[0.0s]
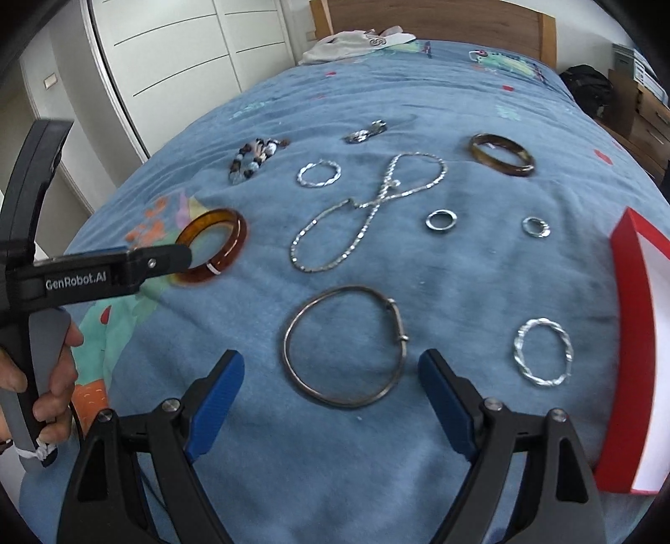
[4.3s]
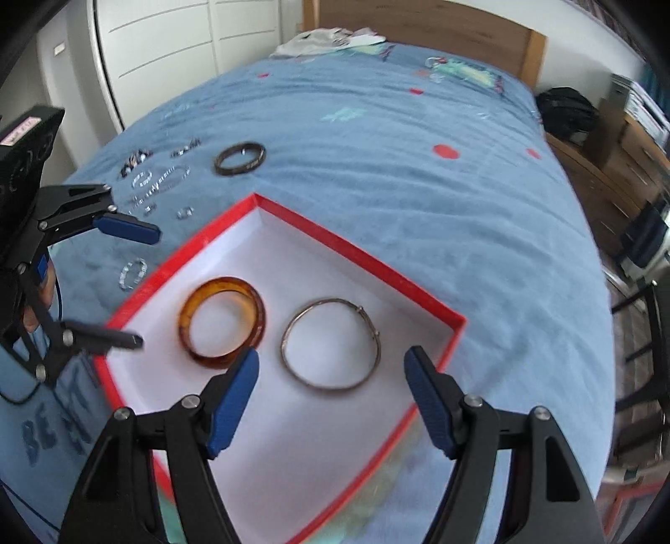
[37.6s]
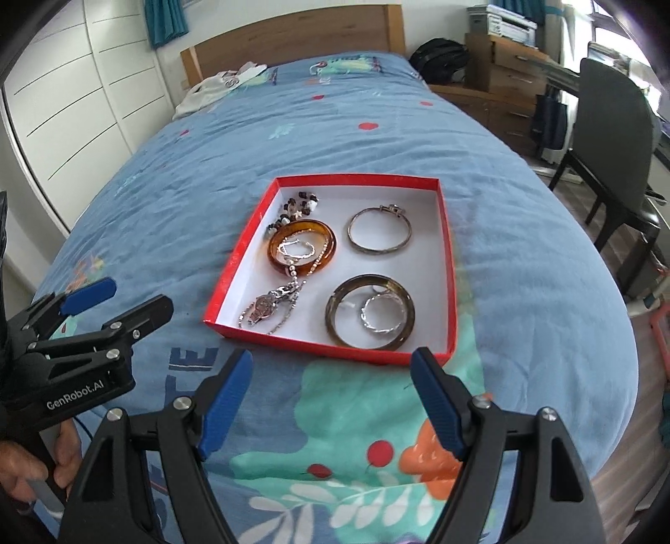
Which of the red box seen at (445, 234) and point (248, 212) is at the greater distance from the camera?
Point (248, 212) lies farther out.
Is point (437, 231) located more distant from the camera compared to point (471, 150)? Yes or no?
no
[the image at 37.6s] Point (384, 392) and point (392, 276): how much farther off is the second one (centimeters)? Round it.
About 6 centimetres.
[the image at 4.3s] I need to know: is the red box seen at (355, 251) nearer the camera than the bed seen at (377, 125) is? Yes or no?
yes
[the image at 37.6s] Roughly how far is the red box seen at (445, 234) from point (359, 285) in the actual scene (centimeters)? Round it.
Roughly 9 centimetres.
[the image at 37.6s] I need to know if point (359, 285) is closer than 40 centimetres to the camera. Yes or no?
yes
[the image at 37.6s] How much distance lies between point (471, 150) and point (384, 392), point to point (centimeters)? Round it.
They're about 42 centimetres apart.
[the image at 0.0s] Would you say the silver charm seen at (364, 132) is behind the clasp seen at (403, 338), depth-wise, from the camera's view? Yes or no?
yes
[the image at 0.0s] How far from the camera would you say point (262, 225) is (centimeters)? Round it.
I'd estimate 20 centimetres.
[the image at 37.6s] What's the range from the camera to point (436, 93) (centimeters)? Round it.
111 centimetres from the camera.
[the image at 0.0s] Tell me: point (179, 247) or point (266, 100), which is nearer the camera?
It's point (179, 247).
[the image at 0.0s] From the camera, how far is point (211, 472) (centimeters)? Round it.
Approximately 10 centimetres.
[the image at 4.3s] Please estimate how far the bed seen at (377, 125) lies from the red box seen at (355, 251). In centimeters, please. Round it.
33 centimetres or so.
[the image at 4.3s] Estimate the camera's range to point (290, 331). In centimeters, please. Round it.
Somewhere near 18 centimetres.
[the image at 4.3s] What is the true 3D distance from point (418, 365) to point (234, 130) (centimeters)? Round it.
About 45 centimetres apart.
